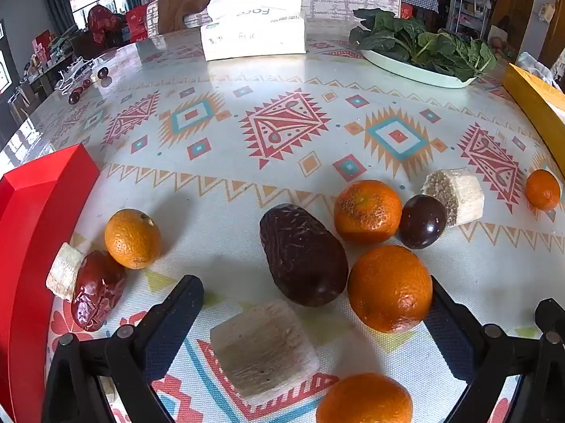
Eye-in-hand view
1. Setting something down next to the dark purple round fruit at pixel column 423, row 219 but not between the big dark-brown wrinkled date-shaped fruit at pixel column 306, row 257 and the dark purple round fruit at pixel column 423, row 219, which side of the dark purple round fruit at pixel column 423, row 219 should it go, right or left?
Right
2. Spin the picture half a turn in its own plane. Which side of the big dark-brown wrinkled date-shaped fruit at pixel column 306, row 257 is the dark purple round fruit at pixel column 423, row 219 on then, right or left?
Left
